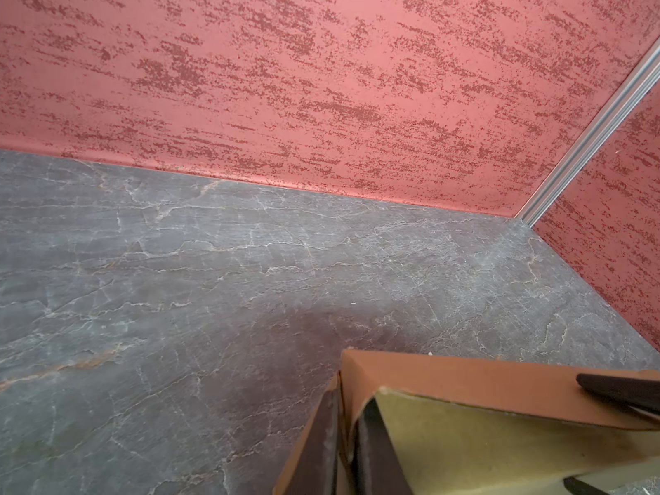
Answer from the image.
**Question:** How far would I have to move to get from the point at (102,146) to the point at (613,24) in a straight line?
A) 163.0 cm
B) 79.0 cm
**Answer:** B) 79.0 cm

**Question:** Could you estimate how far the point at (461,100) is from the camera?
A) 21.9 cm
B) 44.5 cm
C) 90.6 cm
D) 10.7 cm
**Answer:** B) 44.5 cm

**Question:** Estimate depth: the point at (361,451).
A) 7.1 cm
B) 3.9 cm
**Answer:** A) 7.1 cm

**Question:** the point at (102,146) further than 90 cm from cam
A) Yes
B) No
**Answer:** B) No

